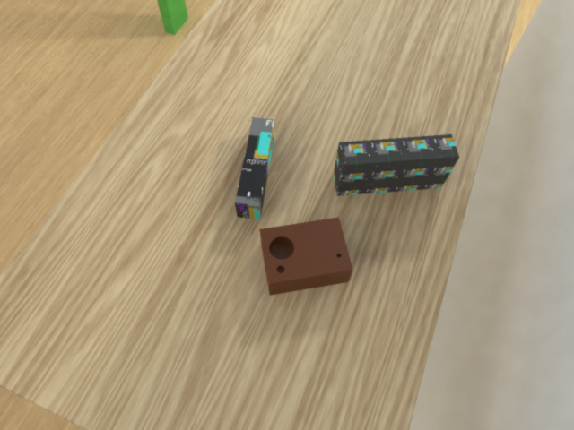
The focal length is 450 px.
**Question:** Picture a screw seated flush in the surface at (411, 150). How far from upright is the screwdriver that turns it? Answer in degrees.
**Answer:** 0°.

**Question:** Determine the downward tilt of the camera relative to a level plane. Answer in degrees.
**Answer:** 61°.

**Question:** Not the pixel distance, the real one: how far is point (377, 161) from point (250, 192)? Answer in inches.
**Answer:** 8.4 inches.

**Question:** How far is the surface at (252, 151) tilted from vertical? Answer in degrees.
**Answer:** 90°.

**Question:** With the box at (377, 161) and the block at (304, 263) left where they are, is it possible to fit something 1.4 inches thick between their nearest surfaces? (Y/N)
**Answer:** Y.

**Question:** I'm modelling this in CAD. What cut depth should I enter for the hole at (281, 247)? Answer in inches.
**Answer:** 1.0 inches.

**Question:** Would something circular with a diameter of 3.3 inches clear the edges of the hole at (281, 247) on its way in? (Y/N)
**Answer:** N.

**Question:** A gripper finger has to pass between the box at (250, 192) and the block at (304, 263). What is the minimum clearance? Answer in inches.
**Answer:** 1.8 inches.

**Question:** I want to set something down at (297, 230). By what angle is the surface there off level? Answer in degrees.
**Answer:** 0°.

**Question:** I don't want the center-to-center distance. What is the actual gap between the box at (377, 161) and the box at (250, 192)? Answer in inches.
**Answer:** 4.7 inches.

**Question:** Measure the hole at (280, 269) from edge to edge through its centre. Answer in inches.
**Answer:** 0.5 inches.

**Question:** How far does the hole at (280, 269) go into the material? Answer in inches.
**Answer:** 0.4 inches.

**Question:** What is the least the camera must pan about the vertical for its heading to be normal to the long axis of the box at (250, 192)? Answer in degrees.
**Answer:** 83°.

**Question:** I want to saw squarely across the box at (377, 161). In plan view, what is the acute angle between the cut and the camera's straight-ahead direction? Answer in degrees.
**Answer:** 6°.

